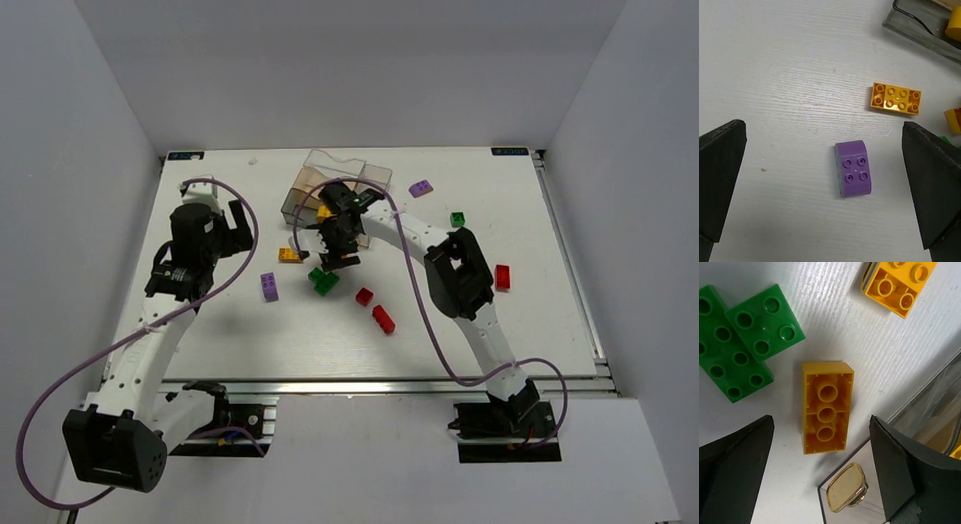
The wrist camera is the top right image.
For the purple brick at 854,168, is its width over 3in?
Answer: No
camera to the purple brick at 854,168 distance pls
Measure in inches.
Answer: Approx. 12.3in
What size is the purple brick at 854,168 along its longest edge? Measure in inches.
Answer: Approx. 2.3in
